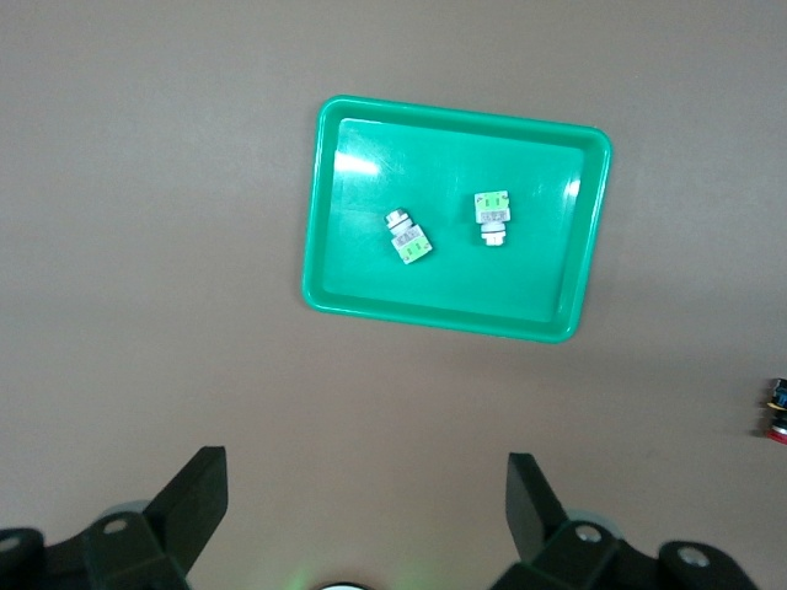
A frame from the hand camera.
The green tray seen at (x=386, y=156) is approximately 13.1 in in width.
